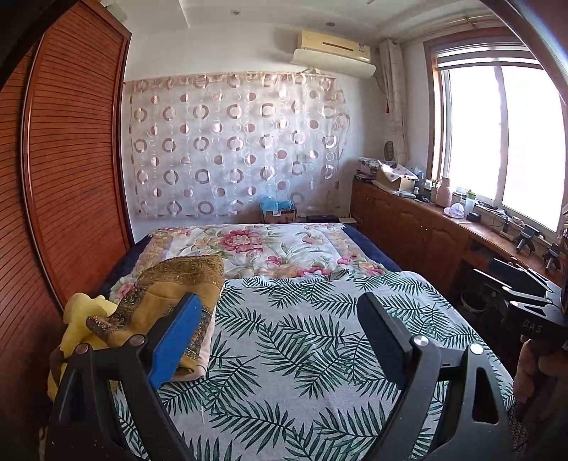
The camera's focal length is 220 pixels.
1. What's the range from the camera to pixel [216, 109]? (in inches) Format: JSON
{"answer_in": 68.4}
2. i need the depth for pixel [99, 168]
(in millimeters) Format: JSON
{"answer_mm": 793}
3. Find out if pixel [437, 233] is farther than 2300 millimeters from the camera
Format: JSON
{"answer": false}
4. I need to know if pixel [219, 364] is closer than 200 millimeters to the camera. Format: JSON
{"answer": false}
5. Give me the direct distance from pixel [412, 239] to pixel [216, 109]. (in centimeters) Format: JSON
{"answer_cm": 203.9}
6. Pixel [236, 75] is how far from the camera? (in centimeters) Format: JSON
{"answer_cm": 163.0}
